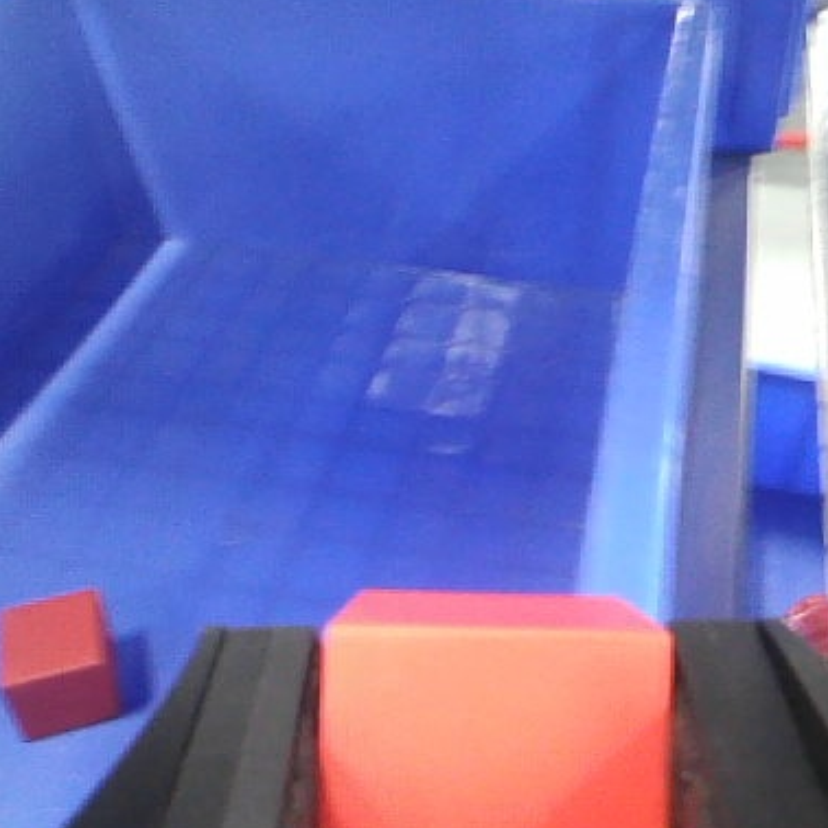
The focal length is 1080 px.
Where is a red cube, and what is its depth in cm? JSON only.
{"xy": [60, 684], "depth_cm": 38.5}
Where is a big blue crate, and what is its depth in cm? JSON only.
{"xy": [226, 296], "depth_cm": 61.4}
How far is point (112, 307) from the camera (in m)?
0.60
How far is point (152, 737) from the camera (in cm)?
9.1
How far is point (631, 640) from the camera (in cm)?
10.0
